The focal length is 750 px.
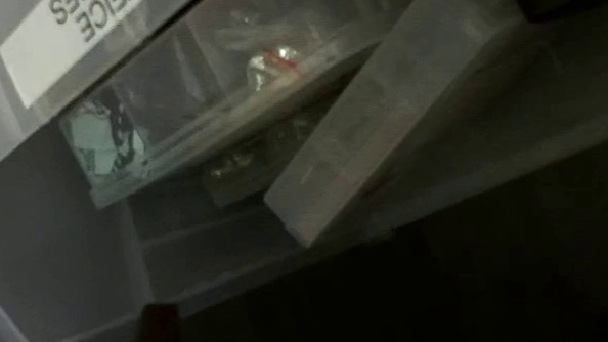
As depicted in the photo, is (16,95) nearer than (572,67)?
Yes

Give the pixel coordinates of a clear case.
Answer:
(223, 56)

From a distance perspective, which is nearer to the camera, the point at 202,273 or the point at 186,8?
the point at 186,8

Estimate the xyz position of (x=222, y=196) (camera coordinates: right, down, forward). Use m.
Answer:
(-0.037, 0.012, 0.340)

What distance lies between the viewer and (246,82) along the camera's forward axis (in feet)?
0.759

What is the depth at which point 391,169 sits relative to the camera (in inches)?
10.28

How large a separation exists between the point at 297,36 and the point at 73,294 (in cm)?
13.6

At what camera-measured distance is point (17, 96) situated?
197 mm

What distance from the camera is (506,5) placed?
0.224 meters

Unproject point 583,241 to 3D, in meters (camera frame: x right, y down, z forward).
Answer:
(0.154, 0.040, 0.426)

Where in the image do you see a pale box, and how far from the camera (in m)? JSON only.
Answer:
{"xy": [391, 100], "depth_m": 0.229}

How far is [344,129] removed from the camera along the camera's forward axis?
0.239 m

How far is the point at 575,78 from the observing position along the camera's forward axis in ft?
1.177

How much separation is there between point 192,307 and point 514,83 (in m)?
0.185

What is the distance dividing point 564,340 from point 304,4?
0.304 metres

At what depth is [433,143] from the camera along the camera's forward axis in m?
0.301

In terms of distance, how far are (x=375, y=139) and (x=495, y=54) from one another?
0.146ft

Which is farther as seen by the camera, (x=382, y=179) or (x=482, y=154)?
(x=482, y=154)

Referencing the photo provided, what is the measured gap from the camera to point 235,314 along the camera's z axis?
350 mm
